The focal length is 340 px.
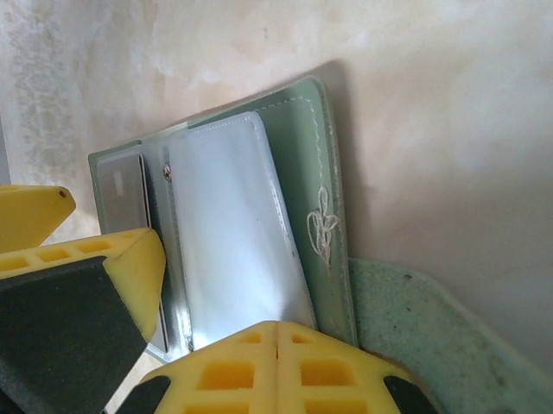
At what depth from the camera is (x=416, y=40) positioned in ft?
0.207

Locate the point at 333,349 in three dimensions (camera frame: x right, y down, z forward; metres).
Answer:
(0.012, 0.030, 0.073)

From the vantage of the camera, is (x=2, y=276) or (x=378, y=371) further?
(x=2, y=276)

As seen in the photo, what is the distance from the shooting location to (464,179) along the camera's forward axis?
61mm

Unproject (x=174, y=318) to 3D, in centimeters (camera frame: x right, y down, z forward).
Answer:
(-4.2, 4.5, 14.0)

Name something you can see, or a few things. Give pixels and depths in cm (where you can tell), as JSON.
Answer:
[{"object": "clear sleeve", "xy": [234, 234]}, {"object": "stamped flourish", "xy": [321, 228], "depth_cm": 7.9}]

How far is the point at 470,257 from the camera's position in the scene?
6.2 cm

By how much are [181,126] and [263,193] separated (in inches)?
1.84

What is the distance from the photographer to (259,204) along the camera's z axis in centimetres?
9.0

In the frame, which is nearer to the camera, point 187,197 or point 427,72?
point 427,72

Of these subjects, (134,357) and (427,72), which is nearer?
(427,72)

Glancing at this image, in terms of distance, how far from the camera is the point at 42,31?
24.6 cm

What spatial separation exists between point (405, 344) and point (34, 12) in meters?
0.332

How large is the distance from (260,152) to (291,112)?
13mm

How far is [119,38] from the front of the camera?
15.5cm

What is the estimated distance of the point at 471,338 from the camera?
0.208ft

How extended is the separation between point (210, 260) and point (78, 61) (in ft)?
0.553

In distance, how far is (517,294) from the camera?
0.057 meters
